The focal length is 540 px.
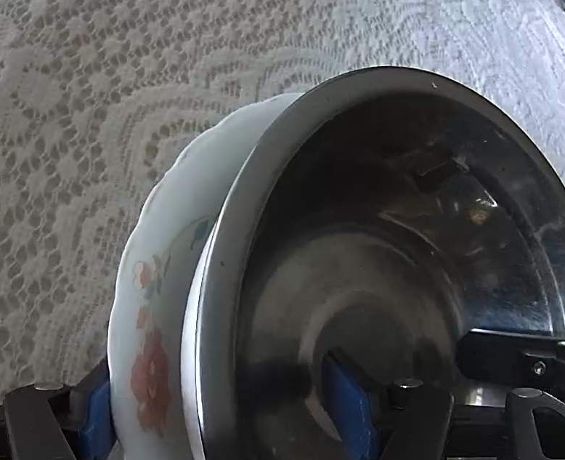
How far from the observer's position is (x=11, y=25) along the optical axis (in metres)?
0.17

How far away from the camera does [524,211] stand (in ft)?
0.55

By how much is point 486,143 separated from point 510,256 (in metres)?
0.04

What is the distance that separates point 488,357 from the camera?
0.582 ft

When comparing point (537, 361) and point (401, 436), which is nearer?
point (401, 436)

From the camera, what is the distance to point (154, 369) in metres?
0.10

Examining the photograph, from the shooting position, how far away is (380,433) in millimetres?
100

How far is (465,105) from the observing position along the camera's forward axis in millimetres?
152

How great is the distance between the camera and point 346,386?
0.383 feet

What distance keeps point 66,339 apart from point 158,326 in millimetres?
71

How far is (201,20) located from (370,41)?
0.335 ft

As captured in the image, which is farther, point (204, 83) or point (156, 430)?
point (204, 83)

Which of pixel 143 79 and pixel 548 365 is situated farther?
pixel 143 79

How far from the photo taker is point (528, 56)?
39.5 centimetres

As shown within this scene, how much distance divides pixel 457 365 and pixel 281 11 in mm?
179

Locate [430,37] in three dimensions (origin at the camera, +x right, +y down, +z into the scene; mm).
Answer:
(93, -118, 313)

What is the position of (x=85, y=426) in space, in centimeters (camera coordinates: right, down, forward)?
(-3.5, 3.6, 8.9)
